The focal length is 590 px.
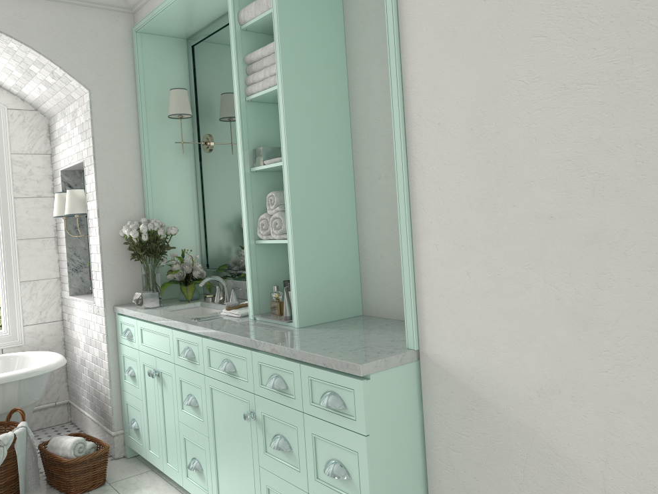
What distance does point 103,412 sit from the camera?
458cm

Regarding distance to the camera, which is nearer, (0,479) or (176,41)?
(0,479)

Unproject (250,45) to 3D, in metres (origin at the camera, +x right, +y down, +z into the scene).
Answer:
(-0.46, -1.16, 3.37)

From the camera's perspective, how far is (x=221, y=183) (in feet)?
14.7

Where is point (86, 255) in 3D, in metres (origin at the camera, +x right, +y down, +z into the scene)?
(-2.14, 0.07, 5.20)

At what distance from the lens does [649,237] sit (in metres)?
1.66

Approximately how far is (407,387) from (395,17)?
1.48m

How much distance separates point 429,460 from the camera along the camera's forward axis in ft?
7.92

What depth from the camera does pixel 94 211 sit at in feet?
14.4

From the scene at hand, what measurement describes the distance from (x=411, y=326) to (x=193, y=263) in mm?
2461

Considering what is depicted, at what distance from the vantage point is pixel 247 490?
302 centimetres

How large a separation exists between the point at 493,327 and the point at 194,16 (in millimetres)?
3269

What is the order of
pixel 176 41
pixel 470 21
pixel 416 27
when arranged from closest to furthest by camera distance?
pixel 470 21
pixel 416 27
pixel 176 41

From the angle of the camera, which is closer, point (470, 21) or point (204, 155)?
point (470, 21)

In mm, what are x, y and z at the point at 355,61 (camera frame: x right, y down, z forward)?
(147, -1011, 3178)

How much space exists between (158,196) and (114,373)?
137cm

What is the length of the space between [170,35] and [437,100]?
122 inches

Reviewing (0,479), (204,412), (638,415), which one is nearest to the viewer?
(638,415)

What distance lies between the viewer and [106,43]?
4385mm

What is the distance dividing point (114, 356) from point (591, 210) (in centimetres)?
369

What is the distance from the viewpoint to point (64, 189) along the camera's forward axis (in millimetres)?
5083

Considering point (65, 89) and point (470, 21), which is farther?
point (65, 89)

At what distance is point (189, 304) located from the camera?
4.32 m
